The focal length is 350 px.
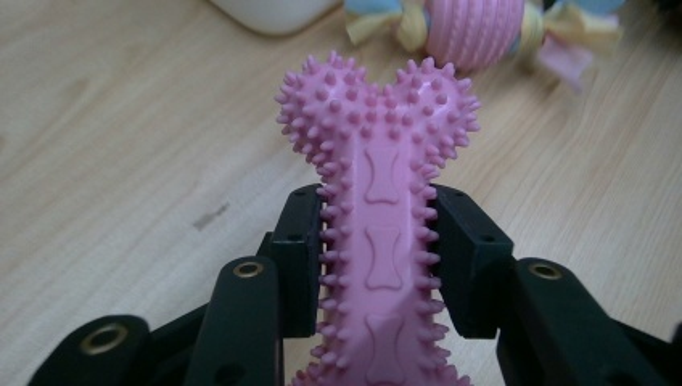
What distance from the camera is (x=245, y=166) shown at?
189 millimetres

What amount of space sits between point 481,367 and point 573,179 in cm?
12.3

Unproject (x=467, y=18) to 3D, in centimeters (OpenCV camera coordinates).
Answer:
(6.7, -9.3, 18.4)

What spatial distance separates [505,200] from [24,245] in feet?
0.80

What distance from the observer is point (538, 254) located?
0.19 metres

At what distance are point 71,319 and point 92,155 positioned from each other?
0.08m

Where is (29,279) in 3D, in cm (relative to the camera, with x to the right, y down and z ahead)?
(-14.3, 3.9, 15.9)

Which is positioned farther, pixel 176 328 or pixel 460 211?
pixel 460 211

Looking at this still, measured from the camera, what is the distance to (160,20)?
0.721ft

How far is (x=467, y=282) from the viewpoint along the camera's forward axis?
0.08 m

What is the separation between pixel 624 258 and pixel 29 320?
0.30 m

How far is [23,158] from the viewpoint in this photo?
0.18 metres

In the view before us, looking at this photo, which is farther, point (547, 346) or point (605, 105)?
point (605, 105)

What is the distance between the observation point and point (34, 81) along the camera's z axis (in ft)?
0.64

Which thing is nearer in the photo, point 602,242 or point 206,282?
point 206,282

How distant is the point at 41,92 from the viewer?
7.63 inches

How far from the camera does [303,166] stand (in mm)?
192
